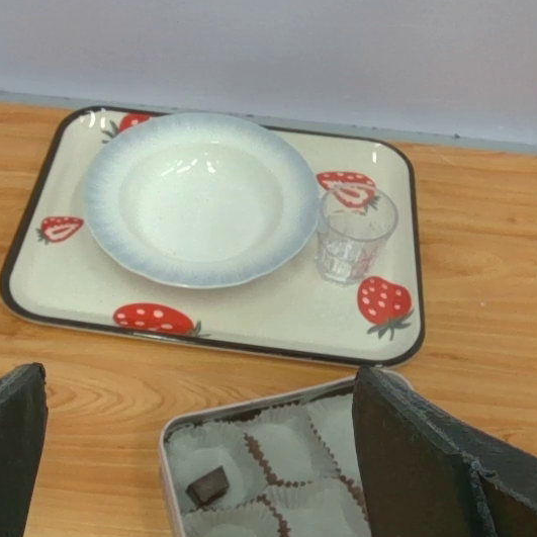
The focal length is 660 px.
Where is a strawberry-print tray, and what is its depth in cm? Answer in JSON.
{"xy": [289, 315], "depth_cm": 55.5}
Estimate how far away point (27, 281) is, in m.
0.562
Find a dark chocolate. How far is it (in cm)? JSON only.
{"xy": [208, 486], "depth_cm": 44.7}
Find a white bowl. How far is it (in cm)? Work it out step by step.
Location: (199, 183)
Opposite edges: (84, 200), (318, 200)
Size in the image = 318 - 84 = 234 px
Real size ~ 20.6 cm
Depth = focal length * real size / size in the image = 660 * 20.6 / 234 = 58.1 cm
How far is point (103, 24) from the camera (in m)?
0.650
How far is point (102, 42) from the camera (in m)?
0.666
